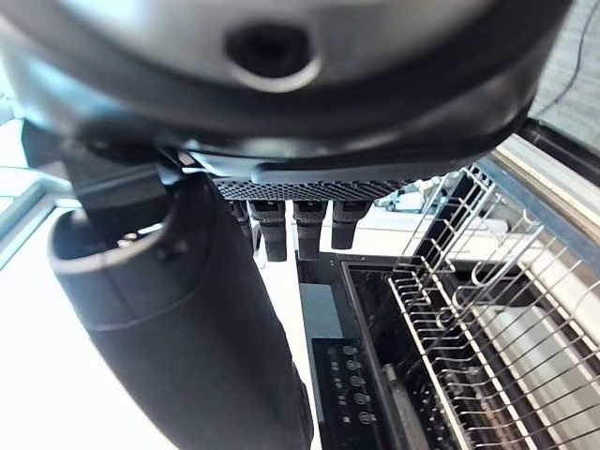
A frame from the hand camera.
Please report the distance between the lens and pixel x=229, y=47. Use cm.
4.3
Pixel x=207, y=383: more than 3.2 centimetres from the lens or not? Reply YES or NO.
YES
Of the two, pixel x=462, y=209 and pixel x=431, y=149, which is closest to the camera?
pixel x=431, y=149
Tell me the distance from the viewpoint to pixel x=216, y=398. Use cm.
6.8
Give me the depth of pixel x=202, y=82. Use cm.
4.5
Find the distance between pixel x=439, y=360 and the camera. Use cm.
45.5
